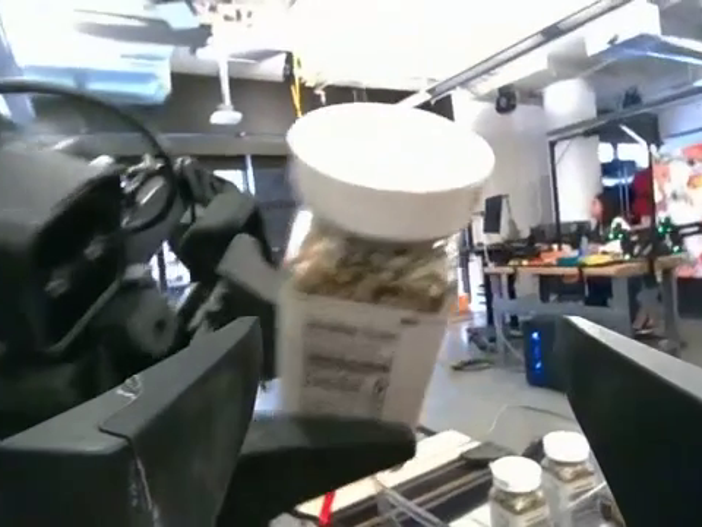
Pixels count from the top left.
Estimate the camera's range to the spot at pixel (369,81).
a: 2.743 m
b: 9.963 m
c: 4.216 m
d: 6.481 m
c

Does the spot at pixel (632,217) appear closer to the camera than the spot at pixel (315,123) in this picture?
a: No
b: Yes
a

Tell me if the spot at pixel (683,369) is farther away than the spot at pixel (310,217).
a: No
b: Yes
a

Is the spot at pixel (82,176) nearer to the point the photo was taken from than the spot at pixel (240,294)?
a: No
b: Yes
b

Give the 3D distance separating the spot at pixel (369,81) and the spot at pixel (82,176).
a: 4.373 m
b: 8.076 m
a

